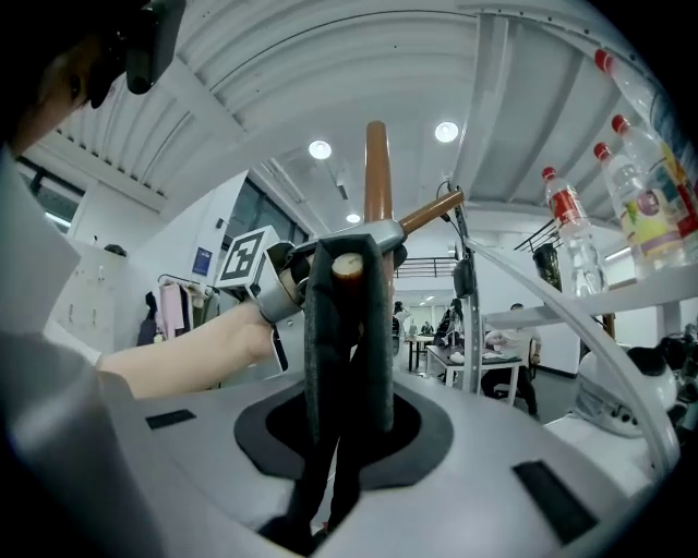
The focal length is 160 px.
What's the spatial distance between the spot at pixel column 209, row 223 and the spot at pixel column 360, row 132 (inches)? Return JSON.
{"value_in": 119.0}
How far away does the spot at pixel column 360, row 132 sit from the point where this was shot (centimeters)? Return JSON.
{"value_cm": 90.4}
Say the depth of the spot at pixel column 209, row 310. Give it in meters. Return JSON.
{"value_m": 2.092}
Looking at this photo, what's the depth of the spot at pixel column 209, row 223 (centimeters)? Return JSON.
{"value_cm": 240.6}
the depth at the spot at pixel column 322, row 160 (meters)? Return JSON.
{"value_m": 3.642}
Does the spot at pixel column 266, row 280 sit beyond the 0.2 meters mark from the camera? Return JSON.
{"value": false}
